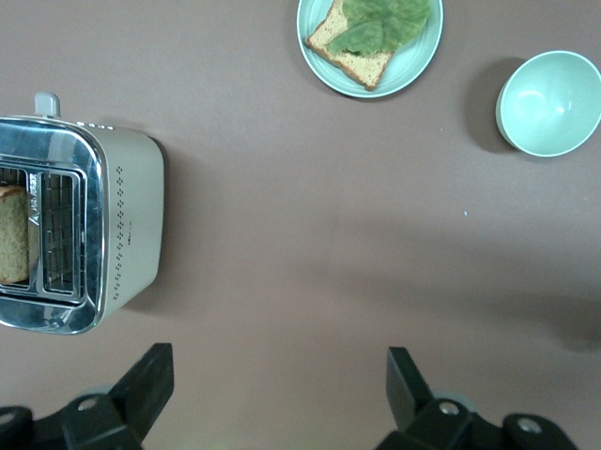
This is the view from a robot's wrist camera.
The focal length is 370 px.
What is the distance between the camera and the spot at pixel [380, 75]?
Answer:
51.4 cm
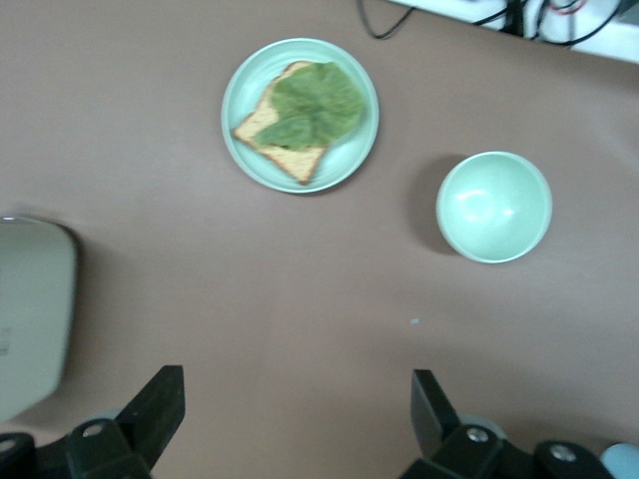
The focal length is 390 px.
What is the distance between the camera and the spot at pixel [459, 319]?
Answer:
52.8 cm
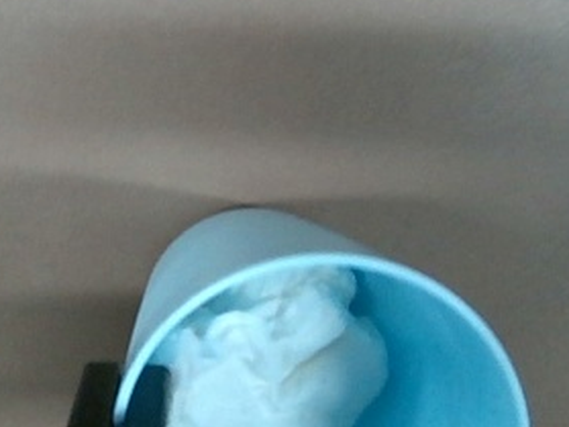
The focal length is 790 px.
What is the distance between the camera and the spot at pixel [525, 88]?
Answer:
22.2 cm
